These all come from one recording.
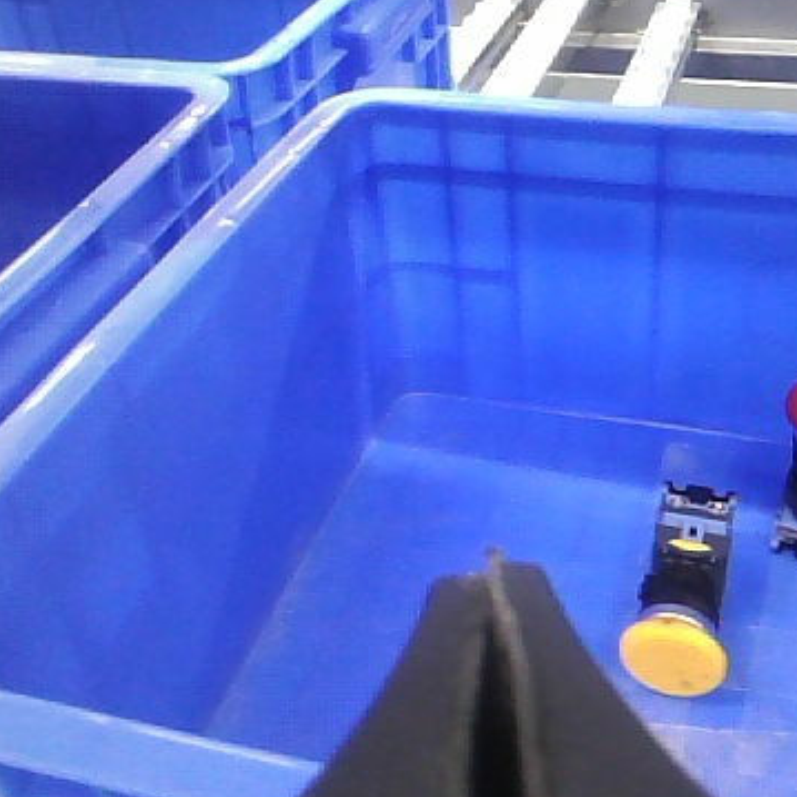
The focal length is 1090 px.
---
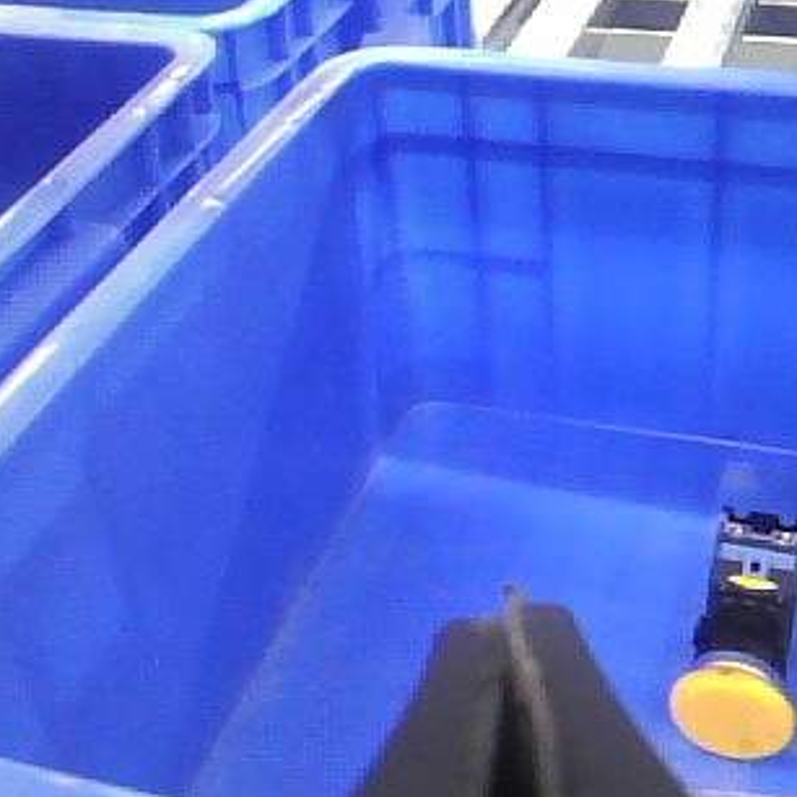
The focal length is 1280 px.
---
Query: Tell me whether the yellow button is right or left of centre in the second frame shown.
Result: Right
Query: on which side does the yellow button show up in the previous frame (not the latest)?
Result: Right
